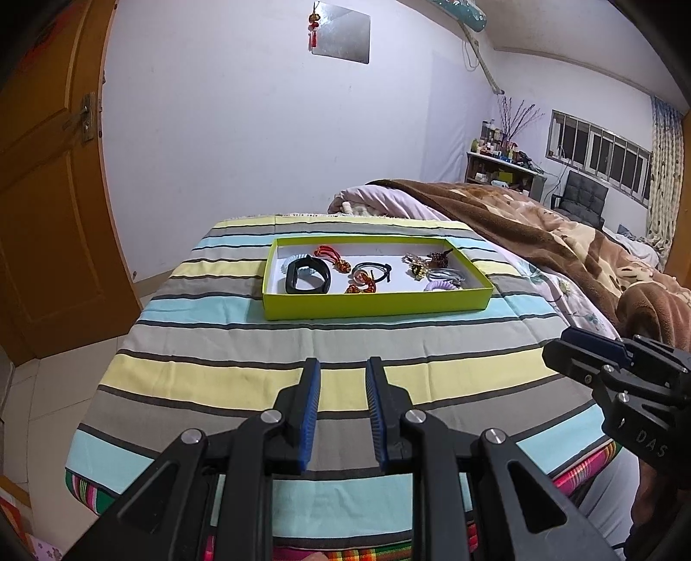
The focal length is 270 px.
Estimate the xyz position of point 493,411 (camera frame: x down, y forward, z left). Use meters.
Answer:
(0.101, 0.189, -0.134)

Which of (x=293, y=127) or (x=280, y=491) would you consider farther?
(x=293, y=127)

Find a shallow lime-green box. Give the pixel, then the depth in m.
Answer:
[376,302], 0.279 m

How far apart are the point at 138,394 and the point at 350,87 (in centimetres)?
166.1

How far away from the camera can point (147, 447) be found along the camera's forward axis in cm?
14.0

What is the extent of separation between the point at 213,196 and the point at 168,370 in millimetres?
1219

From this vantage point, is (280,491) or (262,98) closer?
(280,491)

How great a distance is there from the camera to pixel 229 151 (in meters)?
1.08

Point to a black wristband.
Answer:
[309, 281]

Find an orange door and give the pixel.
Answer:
(48, 194)

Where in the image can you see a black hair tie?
(374, 270)

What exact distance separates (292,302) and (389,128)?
5.549 ft

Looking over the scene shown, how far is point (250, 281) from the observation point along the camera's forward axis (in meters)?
0.34

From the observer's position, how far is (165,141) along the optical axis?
34.50 inches

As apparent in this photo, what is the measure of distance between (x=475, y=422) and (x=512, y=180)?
8.509 feet

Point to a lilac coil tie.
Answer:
(439, 286)

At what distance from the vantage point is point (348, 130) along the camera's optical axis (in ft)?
4.42

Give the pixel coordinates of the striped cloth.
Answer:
(299, 357)

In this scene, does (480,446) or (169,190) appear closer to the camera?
(480,446)

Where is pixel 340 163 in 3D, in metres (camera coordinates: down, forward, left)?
(-0.798, 1.448, 0.000)

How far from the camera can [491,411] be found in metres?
0.19

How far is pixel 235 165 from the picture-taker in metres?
1.14

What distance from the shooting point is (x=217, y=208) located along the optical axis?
120.9cm
